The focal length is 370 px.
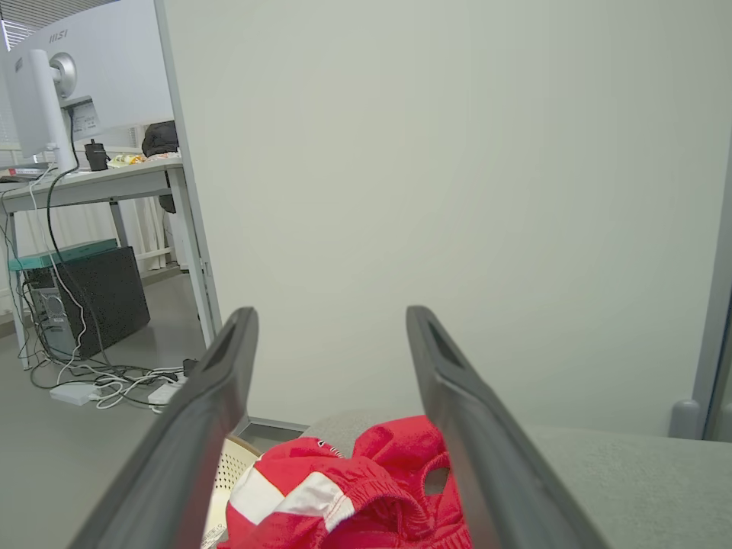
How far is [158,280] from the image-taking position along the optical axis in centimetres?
330.0

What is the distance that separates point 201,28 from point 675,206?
93.3 centimetres

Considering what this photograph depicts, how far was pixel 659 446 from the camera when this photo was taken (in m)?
0.383

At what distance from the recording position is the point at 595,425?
2.385 feet

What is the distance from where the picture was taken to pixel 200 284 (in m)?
0.975

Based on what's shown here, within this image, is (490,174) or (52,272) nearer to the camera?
(490,174)

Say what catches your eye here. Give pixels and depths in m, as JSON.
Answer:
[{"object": "white monitor", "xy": [81, 69], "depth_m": 1.137}, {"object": "desk", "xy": [81, 184], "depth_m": 1.160}]

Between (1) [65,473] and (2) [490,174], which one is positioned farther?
(1) [65,473]

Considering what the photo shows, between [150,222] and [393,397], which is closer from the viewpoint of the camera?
[393,397]

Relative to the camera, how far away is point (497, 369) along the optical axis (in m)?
0.760

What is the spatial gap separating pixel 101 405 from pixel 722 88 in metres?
1.847

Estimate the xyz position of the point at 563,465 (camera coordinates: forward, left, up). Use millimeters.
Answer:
(363, -194, -187)

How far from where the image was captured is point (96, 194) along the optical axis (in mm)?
1204

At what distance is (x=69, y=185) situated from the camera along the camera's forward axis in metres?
1.160

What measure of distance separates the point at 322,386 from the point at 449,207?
0.513 m

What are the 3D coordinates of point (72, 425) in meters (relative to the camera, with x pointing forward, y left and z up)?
(1.191, 1.012, -0.521)

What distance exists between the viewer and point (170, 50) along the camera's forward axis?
791mm

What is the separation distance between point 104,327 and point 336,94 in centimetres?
172.2
